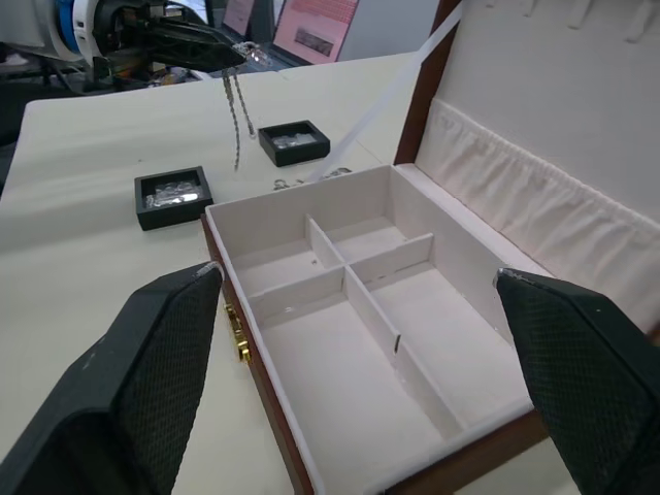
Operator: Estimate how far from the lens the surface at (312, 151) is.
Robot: 46.7 centimeters, roughly.
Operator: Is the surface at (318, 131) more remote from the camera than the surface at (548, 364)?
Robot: Yes
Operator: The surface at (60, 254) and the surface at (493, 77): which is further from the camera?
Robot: That's the surface at (60, 254).
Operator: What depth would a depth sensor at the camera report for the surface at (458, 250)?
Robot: I'd estimate 29.5 centimeters.
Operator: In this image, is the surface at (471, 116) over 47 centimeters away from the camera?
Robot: No
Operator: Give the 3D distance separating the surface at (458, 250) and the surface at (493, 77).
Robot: approx 12.3 centimeters
